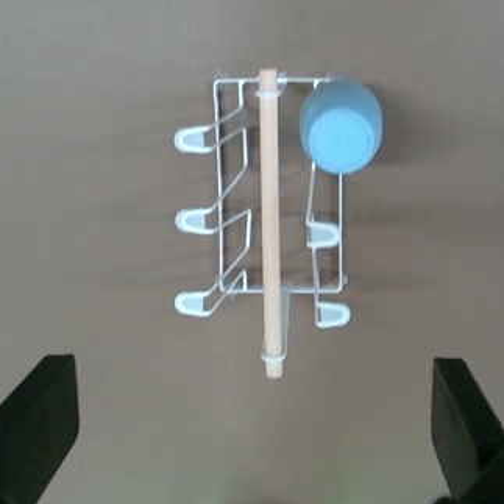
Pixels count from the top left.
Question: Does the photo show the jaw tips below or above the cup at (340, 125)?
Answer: below

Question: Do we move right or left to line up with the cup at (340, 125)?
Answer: right

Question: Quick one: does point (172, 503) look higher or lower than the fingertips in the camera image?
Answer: lower

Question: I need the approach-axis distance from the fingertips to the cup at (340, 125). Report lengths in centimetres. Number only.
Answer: 31.4

